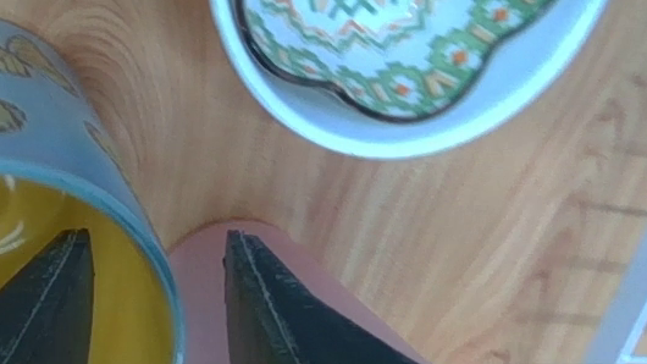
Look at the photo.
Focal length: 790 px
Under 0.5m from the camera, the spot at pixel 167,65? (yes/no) yes
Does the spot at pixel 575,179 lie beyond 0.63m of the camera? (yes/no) no
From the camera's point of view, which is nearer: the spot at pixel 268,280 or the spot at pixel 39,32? the spot at pixel 268,280
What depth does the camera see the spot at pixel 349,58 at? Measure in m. 0.241m
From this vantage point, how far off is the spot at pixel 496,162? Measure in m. 0.320m
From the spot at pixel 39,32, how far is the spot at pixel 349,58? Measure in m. 0.094m
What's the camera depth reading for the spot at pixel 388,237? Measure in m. 0.314m
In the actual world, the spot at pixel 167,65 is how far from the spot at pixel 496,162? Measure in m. 0.139m
